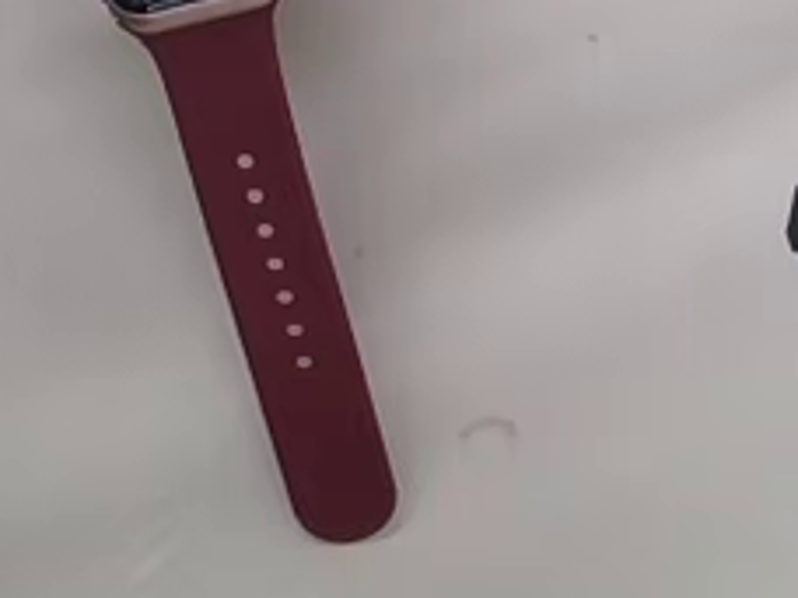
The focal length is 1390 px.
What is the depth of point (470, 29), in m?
0.308
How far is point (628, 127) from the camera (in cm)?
28.9
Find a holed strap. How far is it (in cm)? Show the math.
Pixel: (267, 309)
Edge pixels: (206, 23), (344, 543)
Apparent span = √((344 - 206)² + (543 - 23)²) = 538 px
Real span ≈ 9.6 cm
Distance from the camera = focal length · real span / apparent span = 1390 · 9.6 / 538 = 24.8 cm
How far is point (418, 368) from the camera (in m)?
0.262
